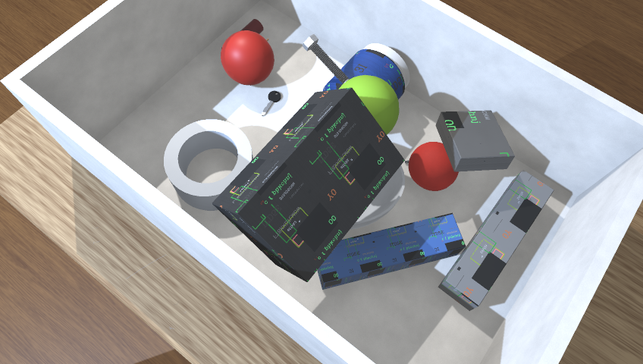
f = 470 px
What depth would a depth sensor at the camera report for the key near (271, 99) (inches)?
The range from the camera to the key near (271, 99) is 27.6 in.

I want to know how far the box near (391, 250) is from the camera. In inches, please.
The camera is separated from the box near (391, 250) by 22.5 in.

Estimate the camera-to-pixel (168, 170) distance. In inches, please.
Along the camera's viewing axis, pixel (168, 170) is 23.5 in out.

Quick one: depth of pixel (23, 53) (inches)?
Seen from the camera, pixel (23, 53) lies at a depth of 74.4 in.

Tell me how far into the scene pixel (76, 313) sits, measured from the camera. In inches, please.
Pixel (76, 313) is at a depth of 58.2 in.

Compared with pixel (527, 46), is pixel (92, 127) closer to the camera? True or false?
True.

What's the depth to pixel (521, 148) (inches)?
The z-distance from the camera to pixel (521, 148) is 25.7 in.

